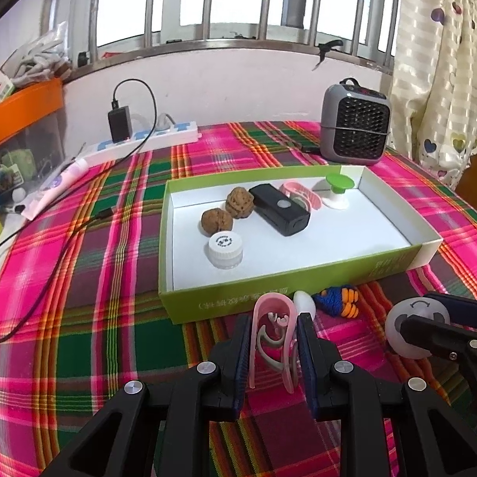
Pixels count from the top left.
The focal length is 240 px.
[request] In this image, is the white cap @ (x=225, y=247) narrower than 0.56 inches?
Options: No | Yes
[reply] No
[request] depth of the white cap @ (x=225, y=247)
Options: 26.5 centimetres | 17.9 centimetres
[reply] 17.9 centimetres
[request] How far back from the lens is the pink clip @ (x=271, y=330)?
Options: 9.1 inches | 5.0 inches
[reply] 5.0 inches
